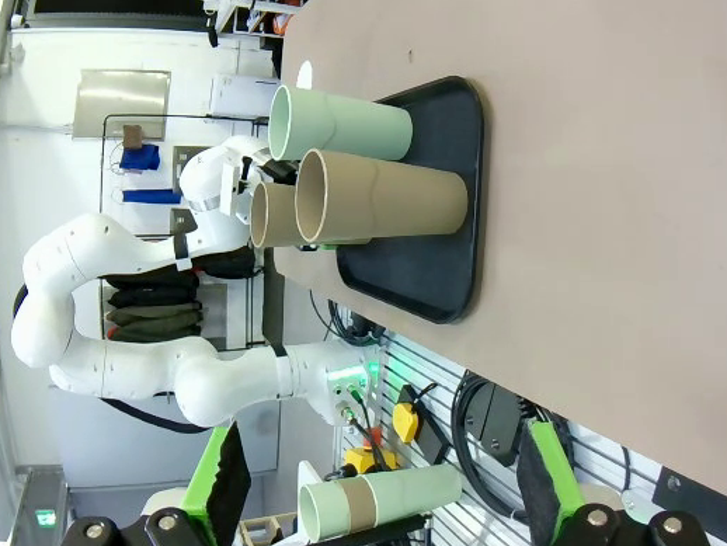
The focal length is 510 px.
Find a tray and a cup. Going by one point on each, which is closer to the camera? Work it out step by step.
Tray: pixel (424, 274), depth ≈ 58.1 cm
Cup: pixel (308, 118), depth ≈ 51.7 cm
Comparison: 51.7 < 58.1
Answer: cup
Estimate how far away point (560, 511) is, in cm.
9.7
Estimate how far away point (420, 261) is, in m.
0.589
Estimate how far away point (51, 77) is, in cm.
348.7
